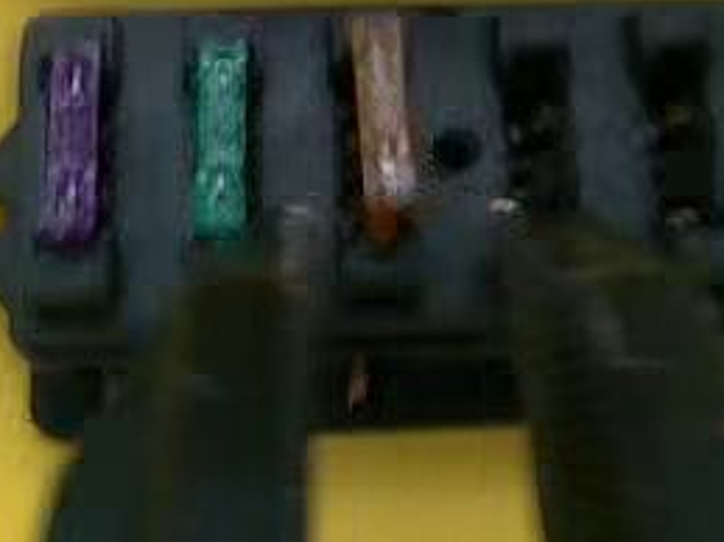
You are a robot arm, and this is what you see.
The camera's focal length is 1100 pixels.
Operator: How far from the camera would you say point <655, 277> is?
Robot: 83 mm
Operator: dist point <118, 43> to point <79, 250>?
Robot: 23 mm
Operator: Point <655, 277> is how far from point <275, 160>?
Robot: 44 mm
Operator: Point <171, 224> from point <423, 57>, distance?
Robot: 32 mm
